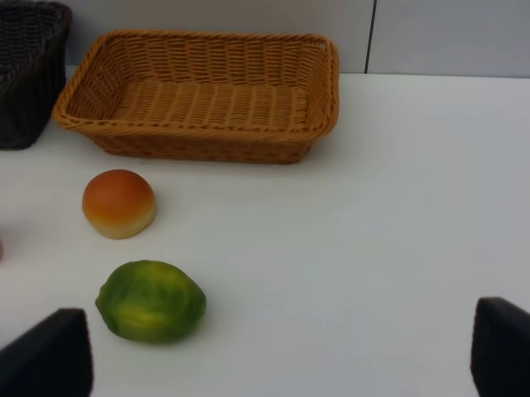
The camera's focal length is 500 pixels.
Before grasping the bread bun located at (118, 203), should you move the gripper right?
nope
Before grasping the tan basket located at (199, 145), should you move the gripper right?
nope
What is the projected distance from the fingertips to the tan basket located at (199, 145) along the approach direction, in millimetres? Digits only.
409
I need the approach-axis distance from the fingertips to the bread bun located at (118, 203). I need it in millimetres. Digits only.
327
